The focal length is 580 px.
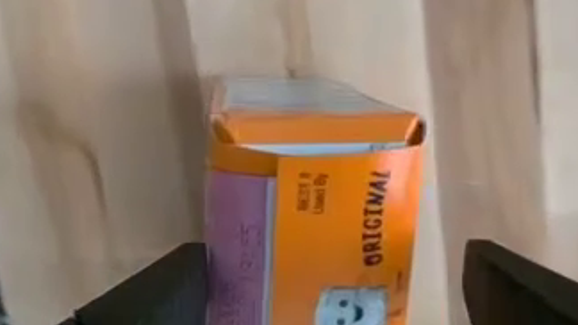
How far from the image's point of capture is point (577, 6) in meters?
0.226

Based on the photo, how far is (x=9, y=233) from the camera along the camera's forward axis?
23.0 centimetres

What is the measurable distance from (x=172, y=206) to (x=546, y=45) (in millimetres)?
162

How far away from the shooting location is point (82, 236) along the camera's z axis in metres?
0.233

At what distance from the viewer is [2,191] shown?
227mm

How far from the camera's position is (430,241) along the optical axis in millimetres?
242

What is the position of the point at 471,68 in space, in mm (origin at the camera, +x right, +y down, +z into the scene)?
(72, -37, 228)

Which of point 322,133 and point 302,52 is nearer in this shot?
point 322,133

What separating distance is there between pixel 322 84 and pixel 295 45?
0.025 metres

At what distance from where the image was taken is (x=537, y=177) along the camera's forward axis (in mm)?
239

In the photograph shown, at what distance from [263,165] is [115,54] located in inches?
5.64

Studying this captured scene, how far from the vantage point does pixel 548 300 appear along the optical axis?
7.8 centimetres

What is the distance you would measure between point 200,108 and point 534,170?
0.138 metres

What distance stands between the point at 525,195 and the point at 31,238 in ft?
0.666

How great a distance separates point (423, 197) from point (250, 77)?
3.37 inches

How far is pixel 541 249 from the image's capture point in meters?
0.246

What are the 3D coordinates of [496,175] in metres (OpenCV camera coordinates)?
(0.085, 0.005, 0.238)

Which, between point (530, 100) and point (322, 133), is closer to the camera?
point (322, 133)

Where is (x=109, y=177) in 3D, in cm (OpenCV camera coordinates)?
(-7.1, 0.6, 22.8)

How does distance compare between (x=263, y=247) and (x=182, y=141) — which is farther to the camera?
(x=182, y=141)

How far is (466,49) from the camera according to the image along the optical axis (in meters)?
0.227
